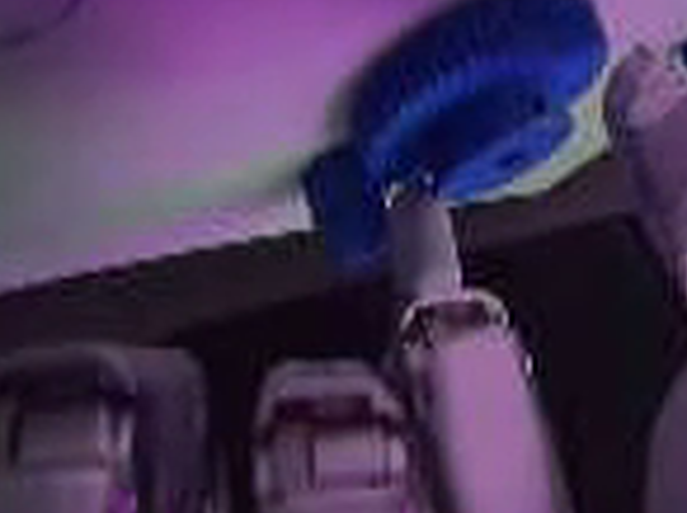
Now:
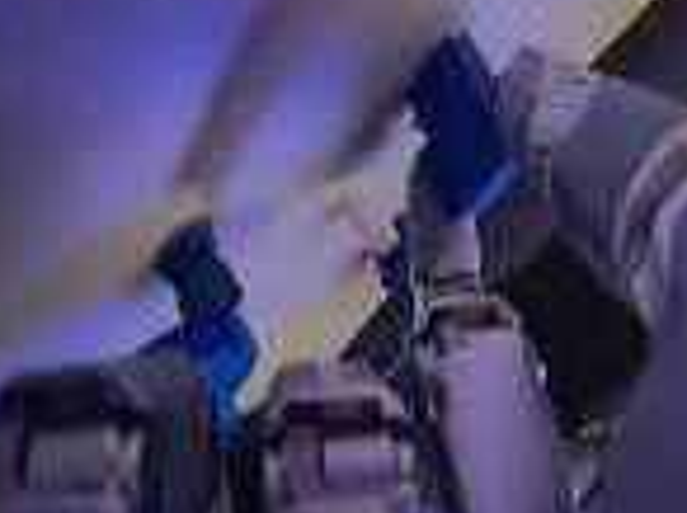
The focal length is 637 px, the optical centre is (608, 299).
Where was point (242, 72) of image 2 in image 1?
out of view
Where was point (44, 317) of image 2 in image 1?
out of view
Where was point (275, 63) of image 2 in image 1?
out of view
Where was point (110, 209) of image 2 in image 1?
out of view
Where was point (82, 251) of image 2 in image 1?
out of view
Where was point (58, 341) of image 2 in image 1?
out of view
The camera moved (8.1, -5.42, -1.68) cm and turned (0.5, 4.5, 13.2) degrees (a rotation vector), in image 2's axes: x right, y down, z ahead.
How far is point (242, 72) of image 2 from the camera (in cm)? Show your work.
Match in image 1: out of view, so can't triangulate
Estimated depth ≈ 8.9 cm
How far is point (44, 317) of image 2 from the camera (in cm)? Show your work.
Match in image 1: out of view, so can't triangulate
Estimated depth ≈ 9.1 cm
